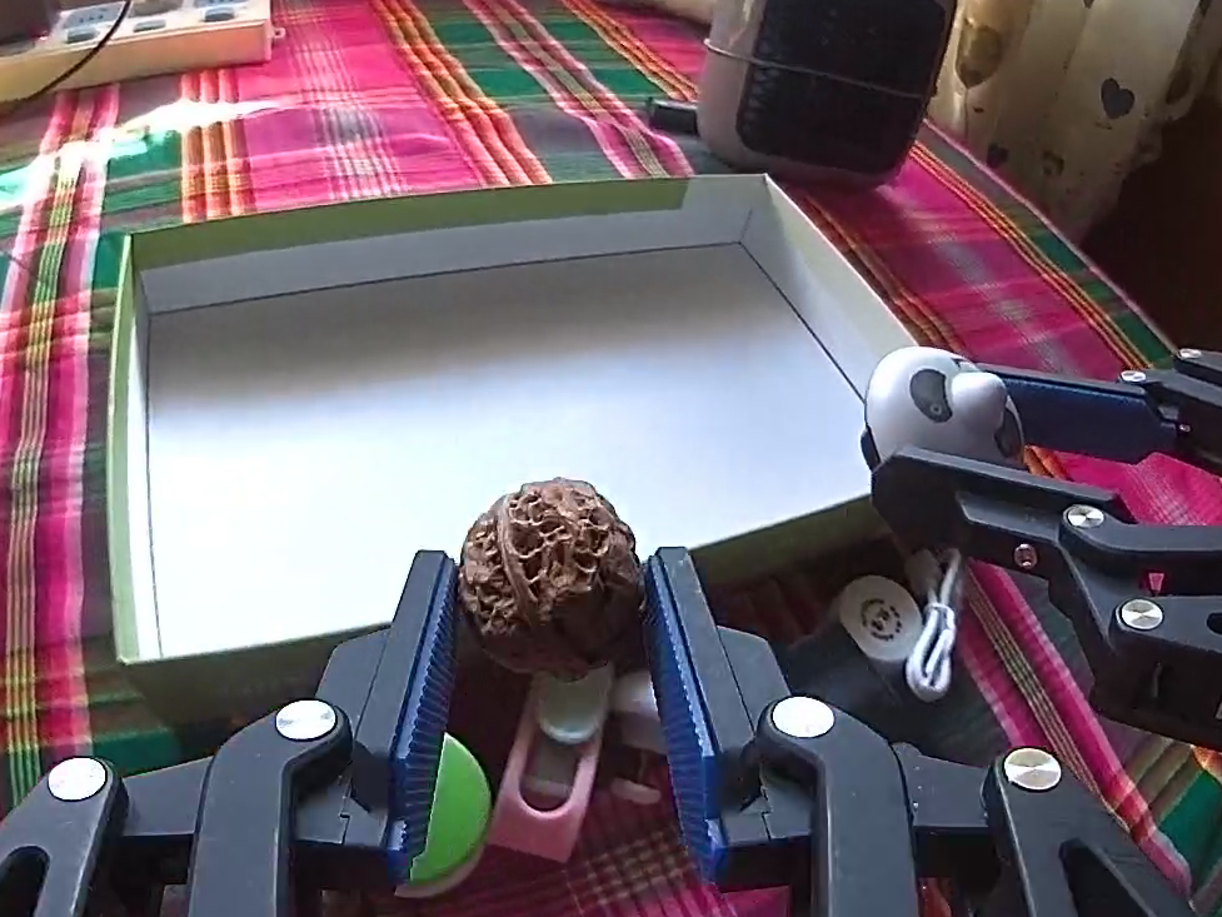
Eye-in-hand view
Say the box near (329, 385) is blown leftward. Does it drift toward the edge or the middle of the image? the edge
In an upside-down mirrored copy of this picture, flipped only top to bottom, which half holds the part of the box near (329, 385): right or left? left
